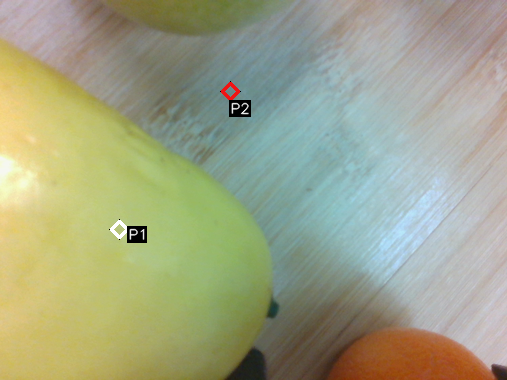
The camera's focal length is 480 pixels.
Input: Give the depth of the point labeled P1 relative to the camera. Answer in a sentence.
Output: The point labeled P1 sits about 7.8 centimeters away.
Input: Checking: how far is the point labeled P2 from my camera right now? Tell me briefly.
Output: 13.3 centimeters from the camera.
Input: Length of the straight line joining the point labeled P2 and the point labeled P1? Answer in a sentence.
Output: My estimate is 6.7 centimeters.
